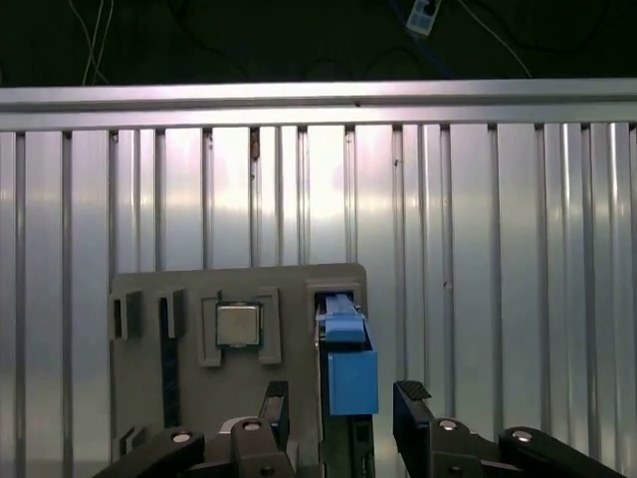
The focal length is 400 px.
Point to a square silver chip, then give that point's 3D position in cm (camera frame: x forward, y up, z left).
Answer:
[236,323], at (30.5, -6.1, 6.2)

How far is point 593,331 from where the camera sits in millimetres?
325

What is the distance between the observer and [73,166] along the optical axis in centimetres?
33.1

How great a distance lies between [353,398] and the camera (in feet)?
0.55

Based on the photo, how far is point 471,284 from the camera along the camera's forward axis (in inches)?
12.85

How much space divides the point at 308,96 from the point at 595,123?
0.797ft

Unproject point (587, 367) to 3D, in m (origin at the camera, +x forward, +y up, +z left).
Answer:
(0.326, -0.103, -0.226)

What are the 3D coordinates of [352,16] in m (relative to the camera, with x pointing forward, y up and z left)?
(1.161, 0.678, -0.107)

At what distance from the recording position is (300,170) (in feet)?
1.09

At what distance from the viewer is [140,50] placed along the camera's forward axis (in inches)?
45.97

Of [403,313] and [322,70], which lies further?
[322,70]

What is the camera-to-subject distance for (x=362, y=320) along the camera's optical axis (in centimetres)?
16.9

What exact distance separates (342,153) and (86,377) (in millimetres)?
284

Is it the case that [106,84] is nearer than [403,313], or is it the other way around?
[403,313]

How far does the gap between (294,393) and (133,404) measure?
0.430 ft

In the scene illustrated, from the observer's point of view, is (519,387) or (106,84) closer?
(519,387)

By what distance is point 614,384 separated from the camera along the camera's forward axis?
0.32m

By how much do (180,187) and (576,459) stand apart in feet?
1.02
